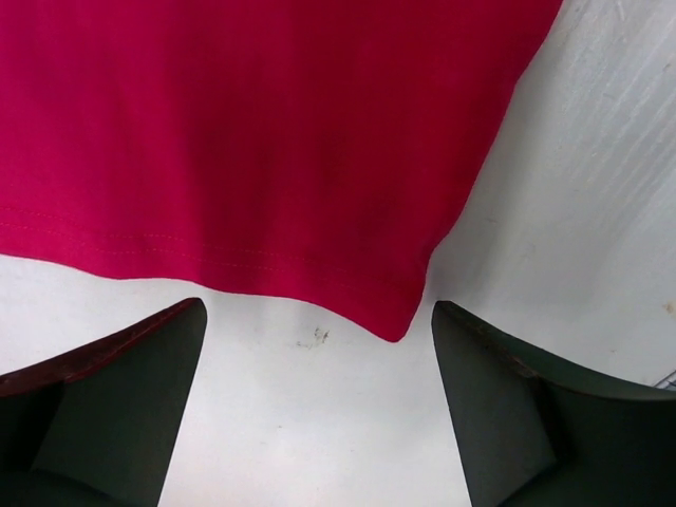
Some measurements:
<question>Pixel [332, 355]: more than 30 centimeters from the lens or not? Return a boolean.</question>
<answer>False</answer>
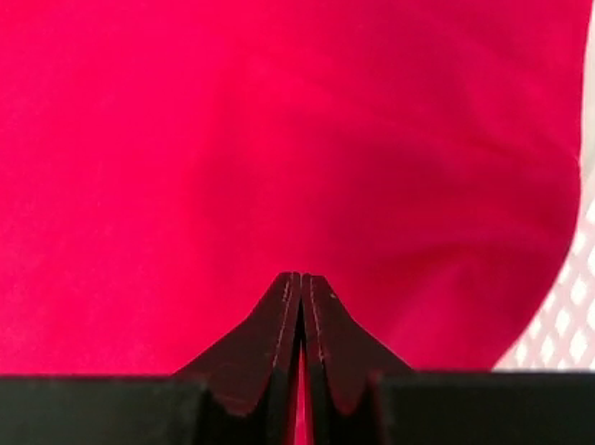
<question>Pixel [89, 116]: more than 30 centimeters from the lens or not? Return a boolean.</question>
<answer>False</answer>
